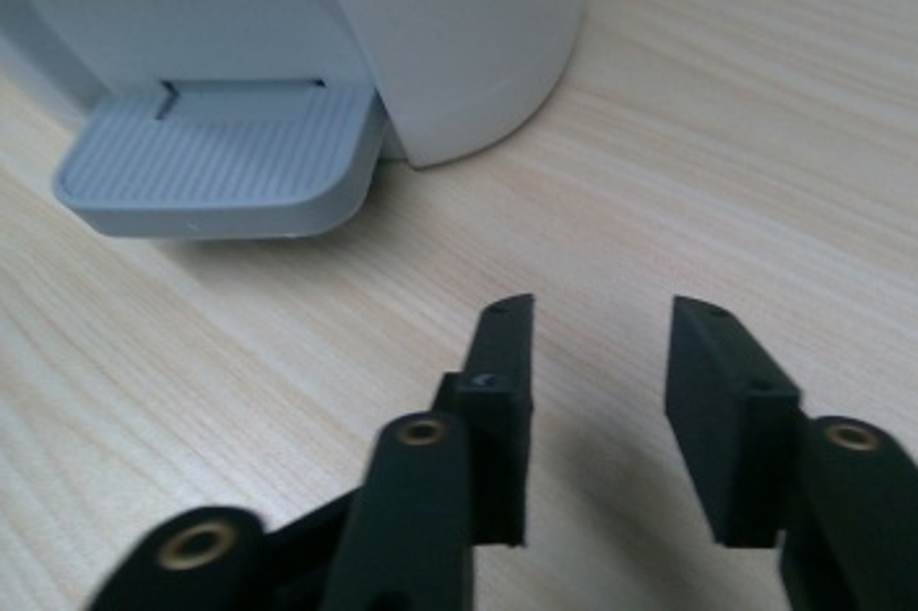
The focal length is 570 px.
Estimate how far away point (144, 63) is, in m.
0.13
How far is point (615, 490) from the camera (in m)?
0.12
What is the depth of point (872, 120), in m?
0.16
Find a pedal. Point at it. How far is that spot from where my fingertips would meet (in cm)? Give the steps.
Where the fingertips would meet: at (589, 331), depth ≈ 11.2 cm
Pedal: at (214, 154), depth ≈ 12.7 cm
Forward = object depth - fingertip depth = 12.7 - 11.2 = 1.5 cm
Right of the fingertips ≈ -8.4 cm
Down from the fingertips ≈ -3.9 cm
Distance = sqrt(forward^2 + right^2 + down^2) = sqrt(1.5^2 + (-8.4)^2 + (-3.9)^2) = 9.4 cm
